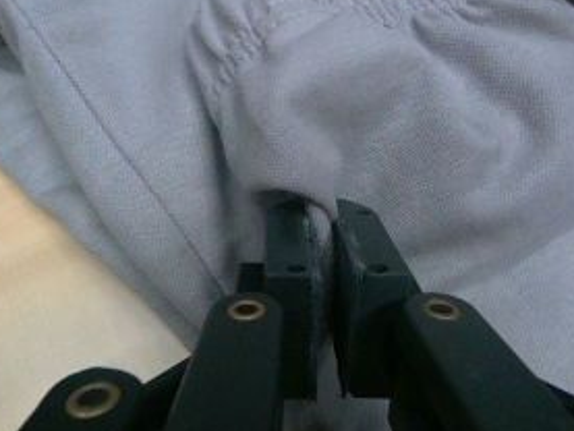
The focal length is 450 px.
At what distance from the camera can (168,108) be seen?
0.379 ft

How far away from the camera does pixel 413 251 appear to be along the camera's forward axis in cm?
10.1

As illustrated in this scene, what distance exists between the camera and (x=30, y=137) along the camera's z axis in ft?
0.405

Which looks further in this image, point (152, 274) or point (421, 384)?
point (152, 274)

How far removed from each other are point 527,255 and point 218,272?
6.9 centimetres

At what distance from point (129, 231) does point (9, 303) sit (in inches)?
1.81

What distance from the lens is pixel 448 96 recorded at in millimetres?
114

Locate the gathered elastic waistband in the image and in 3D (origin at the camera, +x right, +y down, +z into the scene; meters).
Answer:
(376, 3), at (0.028, -0.068, 0.146)

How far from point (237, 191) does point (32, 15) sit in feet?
0.250

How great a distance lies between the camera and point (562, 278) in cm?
10.0

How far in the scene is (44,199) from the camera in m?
0.118

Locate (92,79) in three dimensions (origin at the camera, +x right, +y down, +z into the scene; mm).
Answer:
(-51, -36, 117)

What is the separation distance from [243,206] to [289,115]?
0.90 inches

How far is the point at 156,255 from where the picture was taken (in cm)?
9.4

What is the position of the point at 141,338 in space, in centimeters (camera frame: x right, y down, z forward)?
(-3.4, 2.9, 10.4)

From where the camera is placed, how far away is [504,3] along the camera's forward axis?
14.3 centimetres

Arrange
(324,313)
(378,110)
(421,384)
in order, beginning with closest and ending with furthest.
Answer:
(421,384), (324,313), (378,110)

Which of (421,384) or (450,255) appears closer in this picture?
(421,384)
